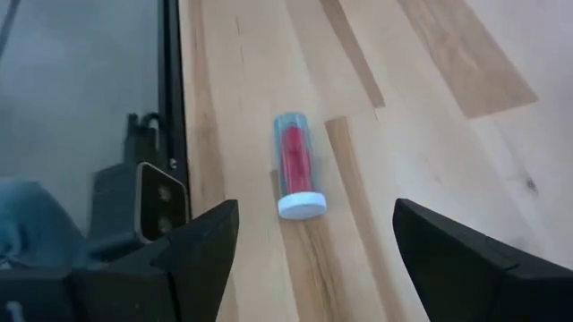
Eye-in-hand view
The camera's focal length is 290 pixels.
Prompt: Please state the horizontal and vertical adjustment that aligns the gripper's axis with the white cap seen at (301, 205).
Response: 5 millimeters left, then 21 millimeters down

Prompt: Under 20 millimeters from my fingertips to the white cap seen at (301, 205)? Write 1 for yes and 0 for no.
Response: 0

